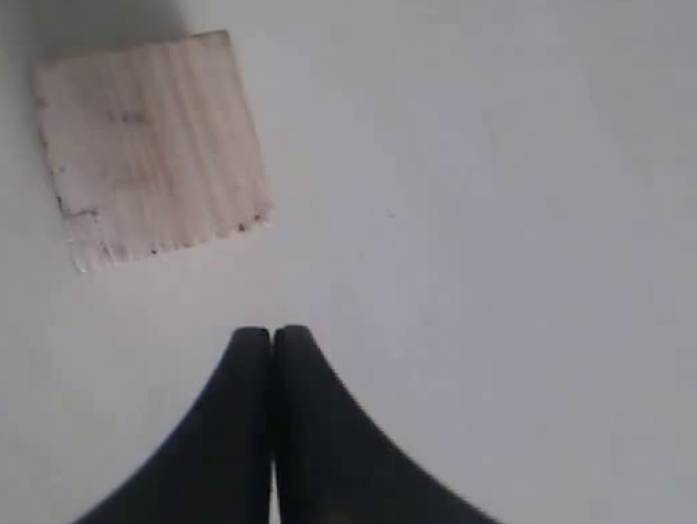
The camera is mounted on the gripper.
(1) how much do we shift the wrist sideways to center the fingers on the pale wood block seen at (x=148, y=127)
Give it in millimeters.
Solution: 28 left
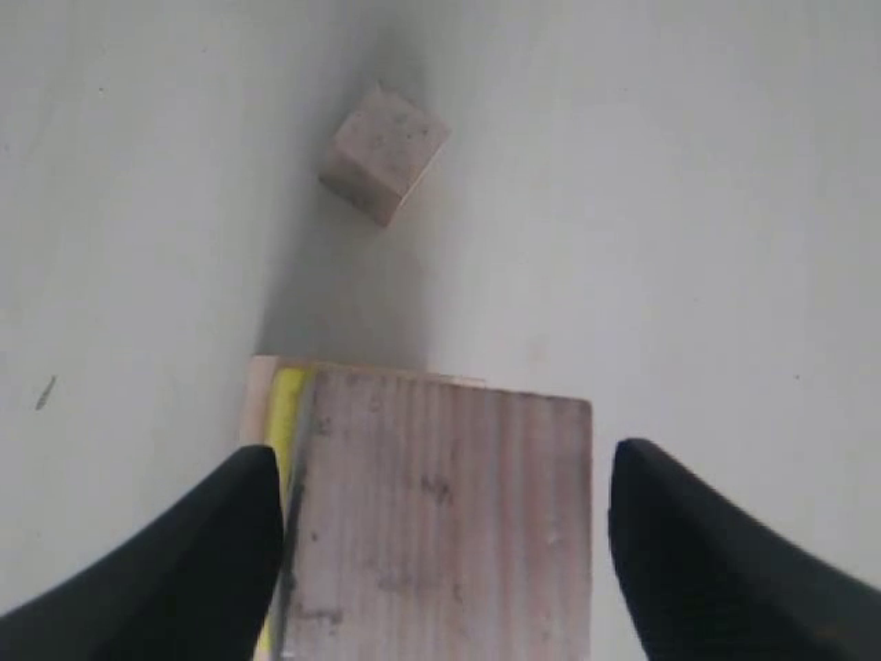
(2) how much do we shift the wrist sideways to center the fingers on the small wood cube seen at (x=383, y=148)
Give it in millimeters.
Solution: 23 left
